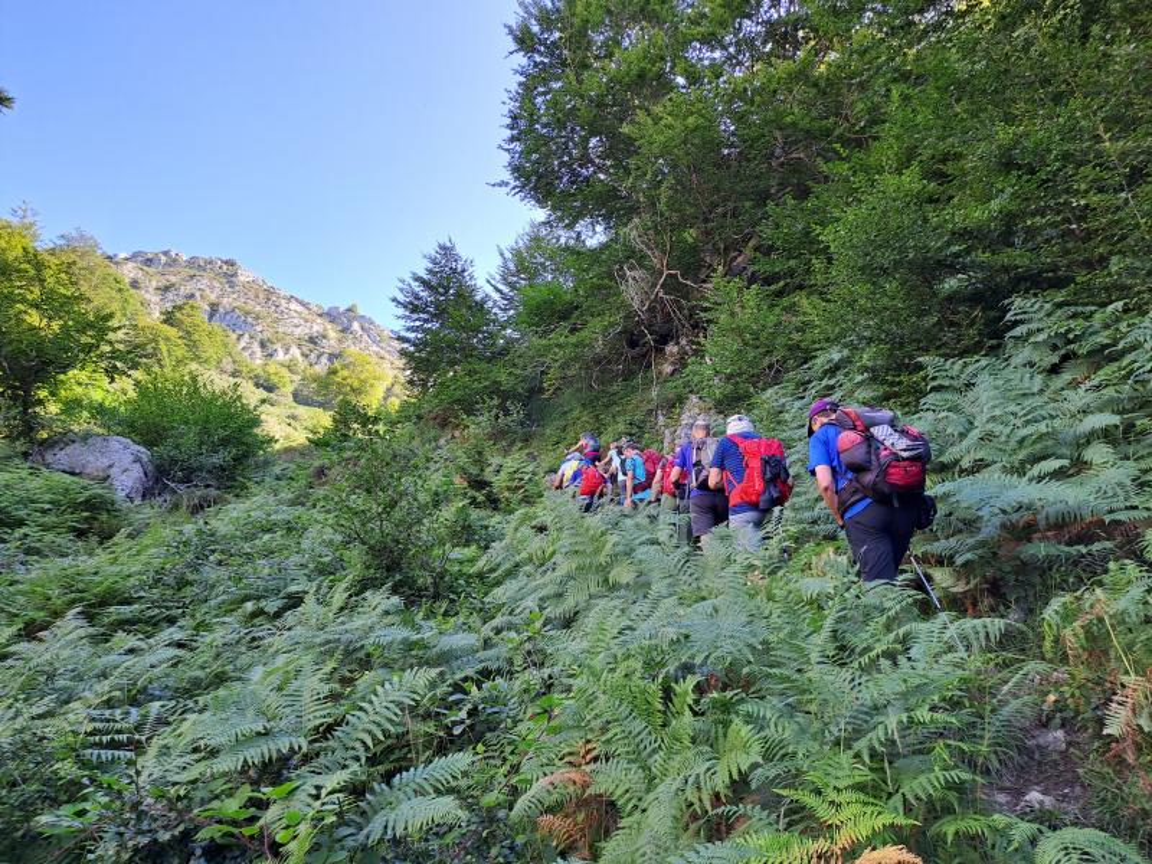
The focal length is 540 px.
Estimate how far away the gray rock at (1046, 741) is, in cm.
250.0
